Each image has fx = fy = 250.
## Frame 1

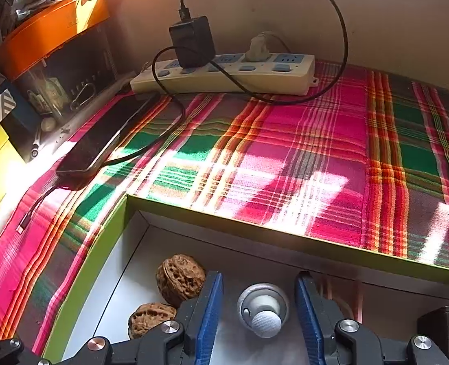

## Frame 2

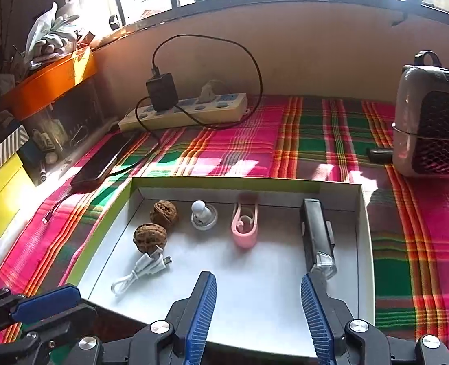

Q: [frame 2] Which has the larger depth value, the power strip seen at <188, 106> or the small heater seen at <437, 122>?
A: The power strip is deeper.
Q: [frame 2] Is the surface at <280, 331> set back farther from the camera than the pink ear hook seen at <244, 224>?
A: no
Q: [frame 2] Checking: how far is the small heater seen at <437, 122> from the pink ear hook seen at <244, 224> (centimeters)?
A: Approximately 22.1 cm.
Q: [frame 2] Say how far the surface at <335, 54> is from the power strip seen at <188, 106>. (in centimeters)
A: approx 28.9 cm
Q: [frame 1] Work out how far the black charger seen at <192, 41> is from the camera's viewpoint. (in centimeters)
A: 28.4 cm, roughly.
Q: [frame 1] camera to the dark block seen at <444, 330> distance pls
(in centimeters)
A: The camera is 6.5 cm from the dark block seen at <444, 330>.
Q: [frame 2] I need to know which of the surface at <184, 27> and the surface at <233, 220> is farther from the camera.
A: It's the surface at <184, 27>.
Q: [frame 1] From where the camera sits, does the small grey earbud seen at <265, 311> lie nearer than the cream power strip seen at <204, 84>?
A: yes
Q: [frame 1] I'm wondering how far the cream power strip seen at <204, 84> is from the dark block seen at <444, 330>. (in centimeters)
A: Somewhere around 32.4 cm.
